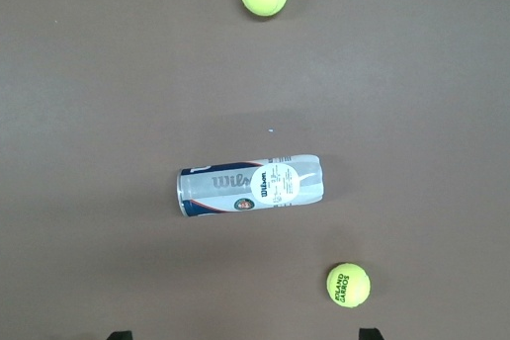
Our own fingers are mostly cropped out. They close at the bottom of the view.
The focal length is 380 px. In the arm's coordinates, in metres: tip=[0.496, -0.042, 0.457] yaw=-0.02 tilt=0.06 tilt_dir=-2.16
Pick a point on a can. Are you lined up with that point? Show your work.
Can: at (280, 182)
Going straight down, the gripper lands at: (271, 191)
Offset right in the image ≈ 0.014 m
Offset up in the image ≈ 0.013 m
Image right, in the arm's axes = (cos(yaw), sin(yaw)) = (cos(-0.02), sin(-0.02)) = (1.000, -0.020)
Image up, in the arm's axes = (-sin(yaw), cos(yaw)) = (0.020, 1.000)
Move = offset right * image right + offset up * image up = 0.014 * (1.000, -0.020) + 0.013 * (0.020, 1.000) = (0.014, 0.013) m
Goal = tip + move = (0.496, -0.042) + (0.014, 0.013) = (0.510, -0.029) m
Length of the move = sqrt(0.014^2 + 0.013^2) = 0.019 m
Lined up (within 0.02 m)? 0.019 < 0.02, so yes
